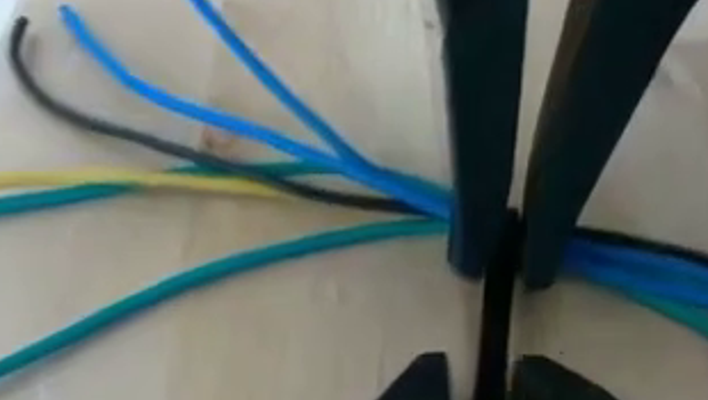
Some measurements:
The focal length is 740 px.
how far away is the surface at x=361, y=115 from the surface at x=622, y=309
Use inches. distance from the surface at x=622, y=309 to the surface at x=361, y=115 is roughly 2.3 inches
Compute the depth of the surface at x=684, y=149 in camera coordinates. Use inches. From the look of it, the surface at x=684, y=149 is 5.2 inches from the camera.
Camera-to-surface at x=496, y=170 range in inches? Measured from the camera, the surface at x=496, y=170 is 4.3 inches away.
